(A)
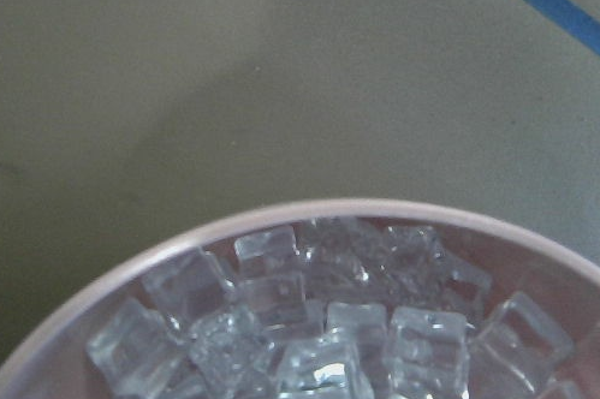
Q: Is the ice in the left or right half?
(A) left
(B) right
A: A
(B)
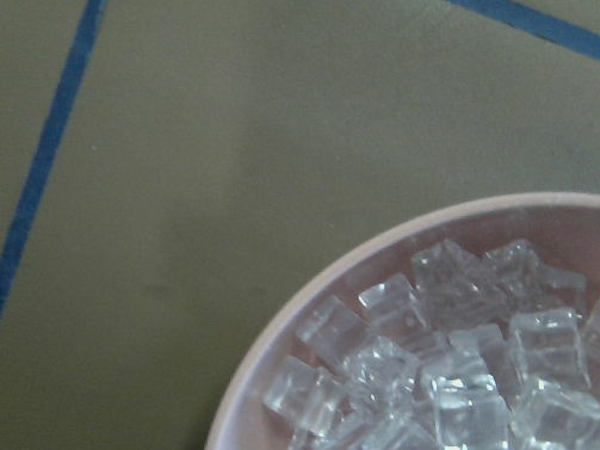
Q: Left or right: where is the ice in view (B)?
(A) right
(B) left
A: A
